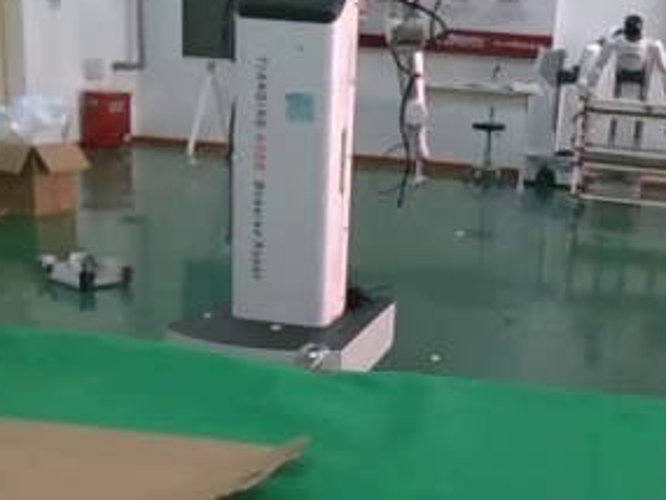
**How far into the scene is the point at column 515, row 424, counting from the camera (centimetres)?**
about 70.5 cm

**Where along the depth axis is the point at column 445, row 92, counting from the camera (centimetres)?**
about 681.5 cm

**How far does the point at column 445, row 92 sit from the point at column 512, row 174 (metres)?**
about 0.774 m

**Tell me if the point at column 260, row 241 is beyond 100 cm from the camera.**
yes

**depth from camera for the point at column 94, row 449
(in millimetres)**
about 652 mm

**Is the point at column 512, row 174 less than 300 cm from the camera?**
no

